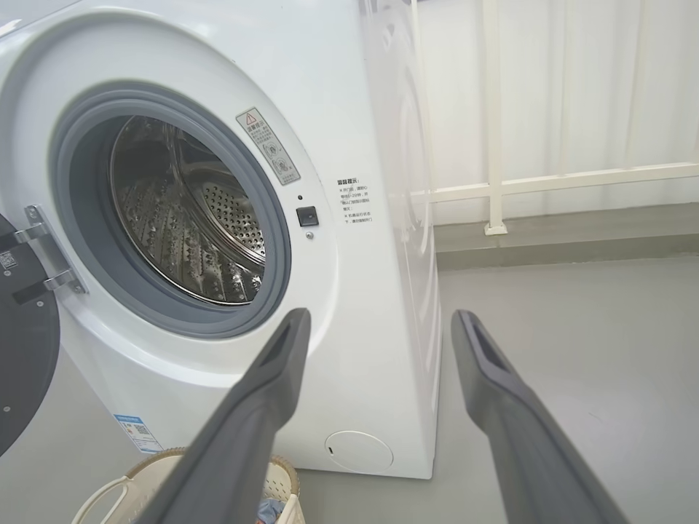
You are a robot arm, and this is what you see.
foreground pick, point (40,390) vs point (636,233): point (40,390)
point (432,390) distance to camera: 0.60m
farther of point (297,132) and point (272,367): point (297,132)
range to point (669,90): 0.97m
